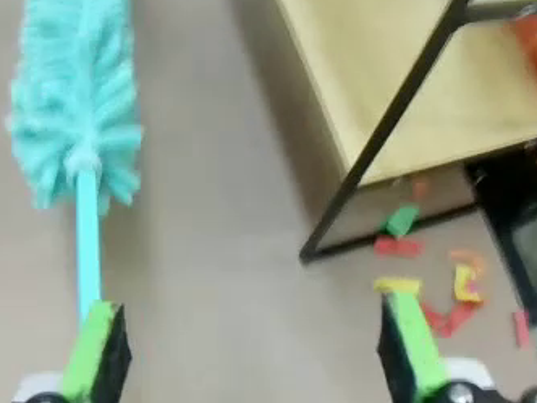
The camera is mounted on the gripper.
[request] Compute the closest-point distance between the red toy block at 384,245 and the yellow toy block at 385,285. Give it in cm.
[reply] 2.3cm
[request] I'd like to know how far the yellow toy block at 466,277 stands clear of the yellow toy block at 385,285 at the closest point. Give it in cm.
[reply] 3.3cm
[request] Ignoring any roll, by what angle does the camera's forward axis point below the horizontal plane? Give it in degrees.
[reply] 67°
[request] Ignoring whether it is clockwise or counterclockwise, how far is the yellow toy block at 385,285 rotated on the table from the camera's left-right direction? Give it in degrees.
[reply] 1°
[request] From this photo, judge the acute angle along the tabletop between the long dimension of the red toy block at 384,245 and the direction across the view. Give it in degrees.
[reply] 3°
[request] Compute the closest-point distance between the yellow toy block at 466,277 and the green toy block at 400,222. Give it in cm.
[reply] 6.1cm
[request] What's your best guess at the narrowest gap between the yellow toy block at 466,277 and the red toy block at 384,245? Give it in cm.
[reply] 3.8cm
